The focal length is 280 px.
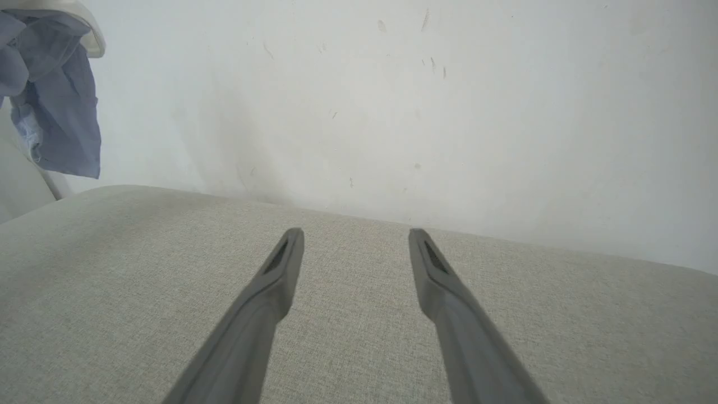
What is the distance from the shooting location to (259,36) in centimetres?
45.4

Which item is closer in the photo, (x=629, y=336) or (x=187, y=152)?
(x=629, y=336)

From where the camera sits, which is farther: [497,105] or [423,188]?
[423,188]

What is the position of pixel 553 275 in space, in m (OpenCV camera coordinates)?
(0.202, 0.054, 0.284)

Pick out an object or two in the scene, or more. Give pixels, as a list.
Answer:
- shirt [51,106]

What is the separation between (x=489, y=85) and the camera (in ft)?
1.262

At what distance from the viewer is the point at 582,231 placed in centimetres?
43.5

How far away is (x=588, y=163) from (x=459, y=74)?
0.737 ft

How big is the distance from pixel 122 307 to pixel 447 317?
286 millimetres

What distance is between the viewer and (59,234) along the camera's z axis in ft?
1.146

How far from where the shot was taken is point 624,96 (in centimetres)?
34.0

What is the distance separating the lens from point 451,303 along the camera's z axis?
0.253 feet

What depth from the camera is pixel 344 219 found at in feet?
1.329

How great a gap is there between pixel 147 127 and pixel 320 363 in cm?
71.8

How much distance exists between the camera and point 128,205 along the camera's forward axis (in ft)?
1.422

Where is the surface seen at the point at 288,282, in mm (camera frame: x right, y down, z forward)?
(-22, 18, 86)

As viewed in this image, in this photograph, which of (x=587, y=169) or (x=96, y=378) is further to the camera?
(x=587, y=169)

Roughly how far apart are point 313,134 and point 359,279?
33.3 cm
